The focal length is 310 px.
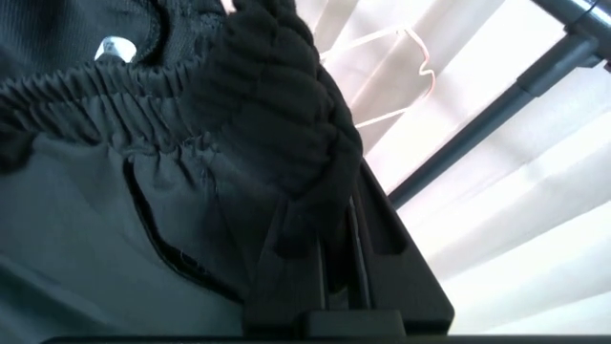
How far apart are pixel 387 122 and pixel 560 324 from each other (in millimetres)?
720

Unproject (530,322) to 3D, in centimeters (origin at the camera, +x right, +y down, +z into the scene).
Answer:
(64.5, 42.7, 85.8)

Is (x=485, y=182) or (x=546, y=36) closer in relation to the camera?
(x=546, y=36)

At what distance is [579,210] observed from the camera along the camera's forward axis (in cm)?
65.2

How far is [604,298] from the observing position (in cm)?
72.4

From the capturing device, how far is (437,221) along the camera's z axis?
0.84 meters

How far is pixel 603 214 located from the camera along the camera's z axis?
0.63 metres

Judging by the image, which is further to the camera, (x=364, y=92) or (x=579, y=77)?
(x=364, y=92)

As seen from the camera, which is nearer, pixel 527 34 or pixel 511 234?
pixel 527 34

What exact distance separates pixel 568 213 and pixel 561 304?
0.29 m

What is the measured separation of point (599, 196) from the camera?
0.62 meters

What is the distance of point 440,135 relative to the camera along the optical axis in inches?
28.84

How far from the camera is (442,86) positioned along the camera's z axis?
684mm

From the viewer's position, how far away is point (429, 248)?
0.89 metres

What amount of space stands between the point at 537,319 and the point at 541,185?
0.44 m

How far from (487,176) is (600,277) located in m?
0.35

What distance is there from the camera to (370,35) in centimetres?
70.9

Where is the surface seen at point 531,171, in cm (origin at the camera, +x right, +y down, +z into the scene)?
(49.9, -0.3, 66.4)

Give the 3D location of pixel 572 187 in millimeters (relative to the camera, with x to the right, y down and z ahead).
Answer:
(568, 32, 638)

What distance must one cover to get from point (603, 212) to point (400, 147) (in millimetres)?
439

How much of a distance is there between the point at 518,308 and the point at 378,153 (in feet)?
1.95
